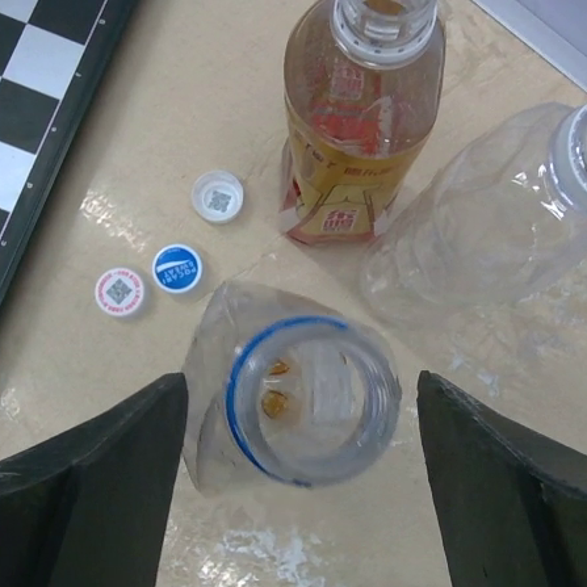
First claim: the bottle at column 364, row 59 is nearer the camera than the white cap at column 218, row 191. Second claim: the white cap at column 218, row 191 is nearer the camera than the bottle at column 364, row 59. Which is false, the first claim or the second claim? the second claim
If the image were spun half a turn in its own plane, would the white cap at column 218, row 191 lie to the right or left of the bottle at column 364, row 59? right
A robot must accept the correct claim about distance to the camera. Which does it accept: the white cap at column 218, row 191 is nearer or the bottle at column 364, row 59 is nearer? the bottle is nearer
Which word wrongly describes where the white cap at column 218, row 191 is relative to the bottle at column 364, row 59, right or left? right
